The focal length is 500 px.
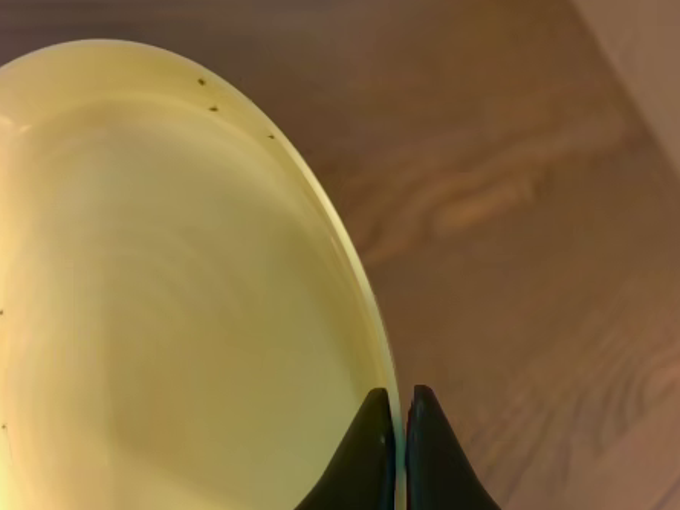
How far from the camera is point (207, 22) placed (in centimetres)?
33.6

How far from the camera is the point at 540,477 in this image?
0.29m

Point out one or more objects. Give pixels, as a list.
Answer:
- yellow plate [141, 284]

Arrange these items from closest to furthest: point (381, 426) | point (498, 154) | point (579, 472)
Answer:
point (381, 426)
point (579, 472)
point (498, 154)

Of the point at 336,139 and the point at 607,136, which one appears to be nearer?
the point at 336,139

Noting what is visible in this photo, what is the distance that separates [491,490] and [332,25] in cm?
33.0

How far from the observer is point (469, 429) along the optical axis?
289 millimetres

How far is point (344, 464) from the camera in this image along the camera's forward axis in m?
0.07

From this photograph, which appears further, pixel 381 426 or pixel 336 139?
pixel 336 139

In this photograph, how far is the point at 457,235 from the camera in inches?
13.04

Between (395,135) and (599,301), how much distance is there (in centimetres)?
19.1

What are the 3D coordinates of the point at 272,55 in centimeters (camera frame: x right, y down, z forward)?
(-4.5, -13.5, 34.0)

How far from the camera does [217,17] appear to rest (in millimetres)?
339

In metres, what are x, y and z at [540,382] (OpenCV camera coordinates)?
(0.130, 0.083, 0.310)

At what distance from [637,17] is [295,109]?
381 millimetres

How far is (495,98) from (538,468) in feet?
0.90

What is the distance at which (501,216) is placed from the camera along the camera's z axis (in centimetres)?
34.7

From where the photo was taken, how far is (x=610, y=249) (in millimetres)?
363
